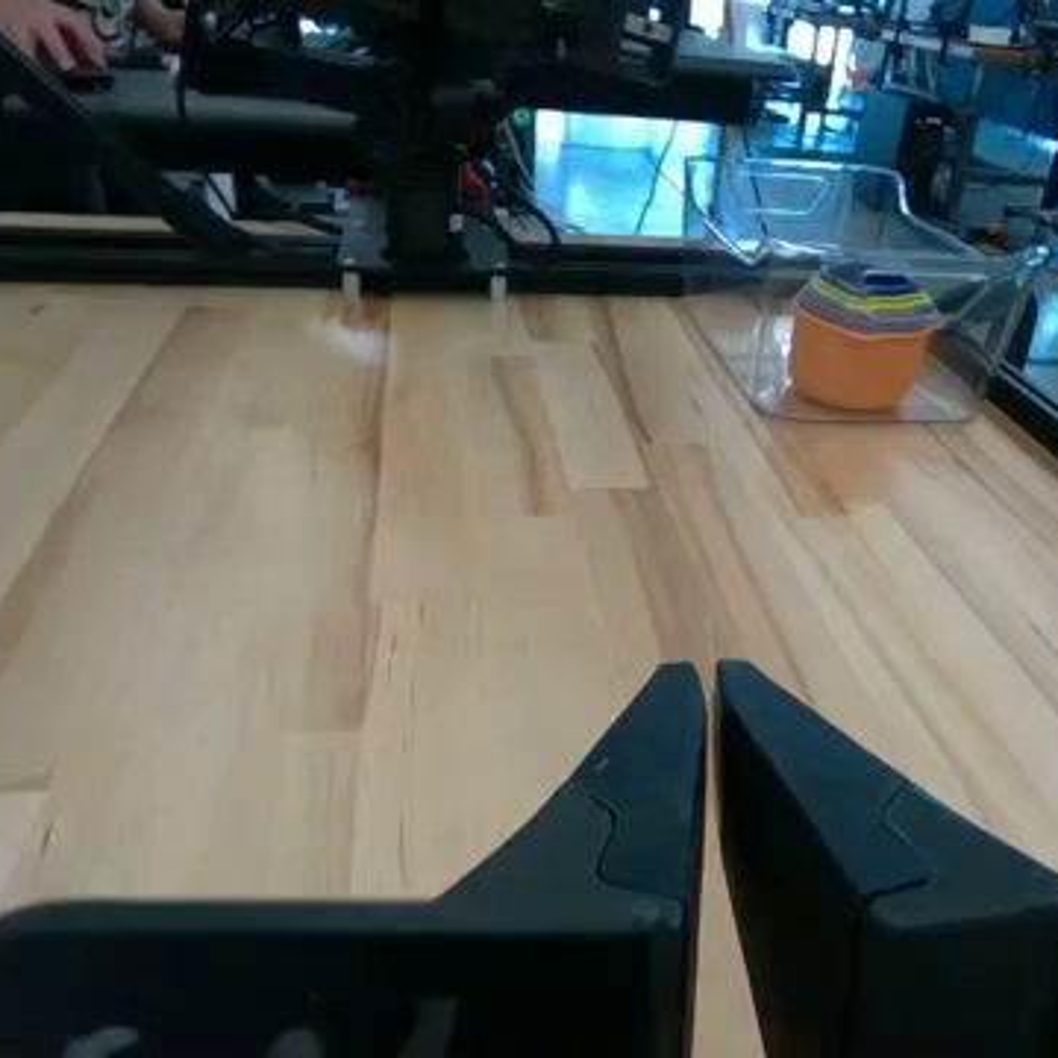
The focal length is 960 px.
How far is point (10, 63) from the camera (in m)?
0.599
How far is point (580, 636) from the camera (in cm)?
38.2
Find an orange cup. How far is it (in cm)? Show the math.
Position in the image: (856, 368)
Edges: (792, 355), (920, 372)
Apparent size = √((920 − 792)² + (372 − 355)²) = 129 px
True size ≈ 7.7 cm
Distance from the camera = focal length × true size / apparent size = 960 × 7.7 / 129 = 57.3 cm
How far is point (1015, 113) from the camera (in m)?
5.002
